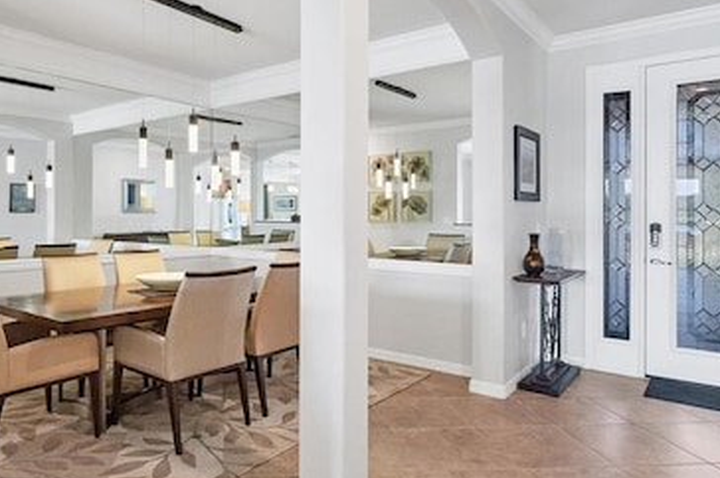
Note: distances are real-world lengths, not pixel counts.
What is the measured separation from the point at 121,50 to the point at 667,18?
4193 mm

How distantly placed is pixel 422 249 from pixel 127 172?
295 cm

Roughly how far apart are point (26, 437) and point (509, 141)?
3.38 m

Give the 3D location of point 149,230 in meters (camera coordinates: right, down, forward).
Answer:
(-2.29, -0.10, 5.63)

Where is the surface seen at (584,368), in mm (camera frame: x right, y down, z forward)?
(1643, 968, 4570)

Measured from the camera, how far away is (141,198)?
17.8 feet

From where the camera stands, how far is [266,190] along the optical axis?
6.26 metres

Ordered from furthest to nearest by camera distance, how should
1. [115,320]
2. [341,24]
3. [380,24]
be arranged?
[380,24]
[115,320]
[341,24]

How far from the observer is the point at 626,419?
11.6 feet

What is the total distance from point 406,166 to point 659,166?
2.34 meters

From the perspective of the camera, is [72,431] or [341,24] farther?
[72,431]

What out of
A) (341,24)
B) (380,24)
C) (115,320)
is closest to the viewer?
(341,24)

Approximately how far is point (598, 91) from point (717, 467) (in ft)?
8.71

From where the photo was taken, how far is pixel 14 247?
4084 millimetres

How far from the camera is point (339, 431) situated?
210cm

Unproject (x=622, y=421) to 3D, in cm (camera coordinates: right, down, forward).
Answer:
(145, 104, 351)

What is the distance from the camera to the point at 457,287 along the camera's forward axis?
4312 millimetres

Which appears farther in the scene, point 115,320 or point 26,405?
point 26,405

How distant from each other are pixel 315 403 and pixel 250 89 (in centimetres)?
408

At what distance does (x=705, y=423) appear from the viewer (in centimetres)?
356

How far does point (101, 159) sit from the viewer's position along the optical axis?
16.7ft

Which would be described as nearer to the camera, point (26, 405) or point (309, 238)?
point (309, 238)

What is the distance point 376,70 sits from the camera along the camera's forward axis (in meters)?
4.58
